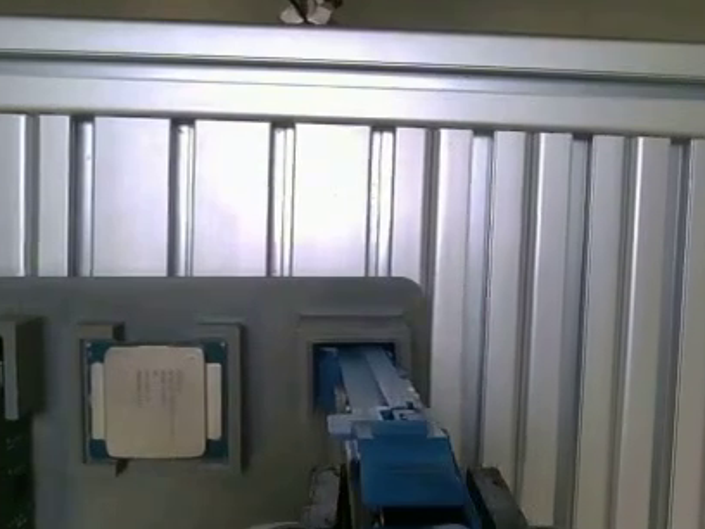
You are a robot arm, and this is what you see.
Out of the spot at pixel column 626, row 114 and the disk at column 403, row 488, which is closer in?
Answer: The disk at column 403, row 488
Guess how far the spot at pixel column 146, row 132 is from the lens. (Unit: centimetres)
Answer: About 26.8 cm
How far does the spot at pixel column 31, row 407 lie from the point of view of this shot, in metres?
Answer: About 0.252 m
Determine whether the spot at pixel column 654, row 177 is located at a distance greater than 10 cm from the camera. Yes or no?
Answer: Yes
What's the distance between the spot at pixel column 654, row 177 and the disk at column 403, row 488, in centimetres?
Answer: About 20.6 cm
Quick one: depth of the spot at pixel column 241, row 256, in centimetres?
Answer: About 26.9 cm
